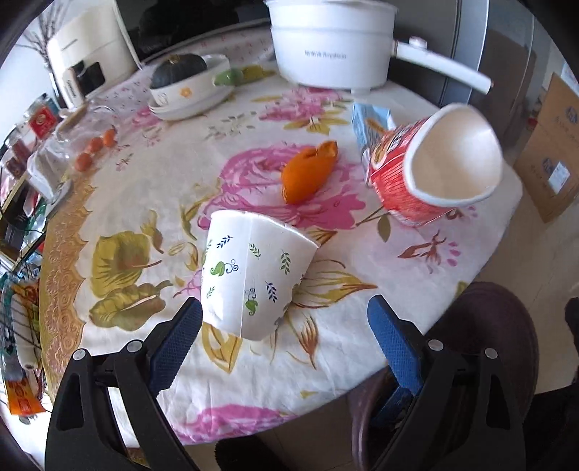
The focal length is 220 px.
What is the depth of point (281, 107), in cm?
30.1
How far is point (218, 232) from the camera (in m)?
0.158
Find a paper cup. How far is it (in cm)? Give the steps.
Location: (258, 259)
Edges: (224, 330), (270, 217)
Size in pixels = sqrt((270 - 224)^2 + (330 - 217)^2) = 122 px
Actual size ≈ 8.1 cm
Distance from the camera = focal length * actual size / size in pixels = 220 * 8.1 / 122 = 14.6 cm
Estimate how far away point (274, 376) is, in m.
0.138
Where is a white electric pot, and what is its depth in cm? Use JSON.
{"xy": [340, 54], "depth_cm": 24.4}
